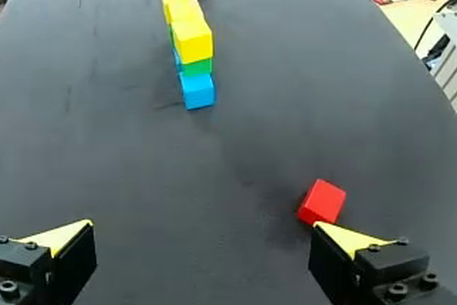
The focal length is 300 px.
If a laser dot intended for the red cube seen at column 321, row 206 fell on the yellow cube seen at column 192, row 33, would the dot be off to the left or right of where it should be?
left
Of the red cube seen at column 321, row 206 or the blue cube seen at column 197, row 88, which would a right-moving sweep hit last?
the red cube
If pixel rows were numbered from the bottom of the photo upward, which of the blue cube seen at column 197, row 88 or the yellow cube seen at column 192, row 33 would sit on a higher-numbered row?
the yellow cube
